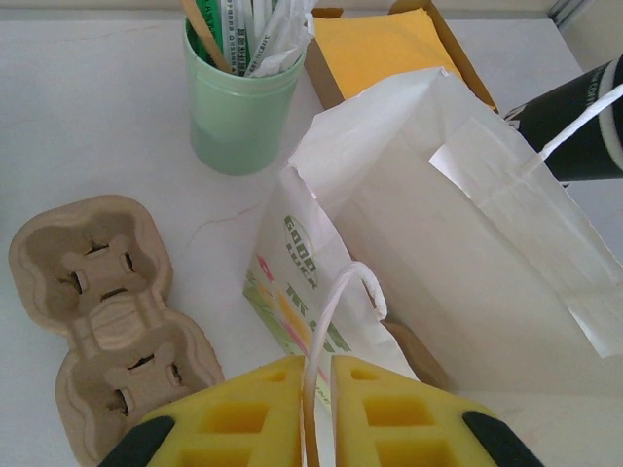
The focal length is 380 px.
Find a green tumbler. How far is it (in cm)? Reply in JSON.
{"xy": [238, 112], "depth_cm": 33.7}
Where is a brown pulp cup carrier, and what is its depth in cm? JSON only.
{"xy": [91, 269], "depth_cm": 33.3}
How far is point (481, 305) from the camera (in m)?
0.287
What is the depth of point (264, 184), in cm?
44.6
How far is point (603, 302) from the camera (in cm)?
21.1
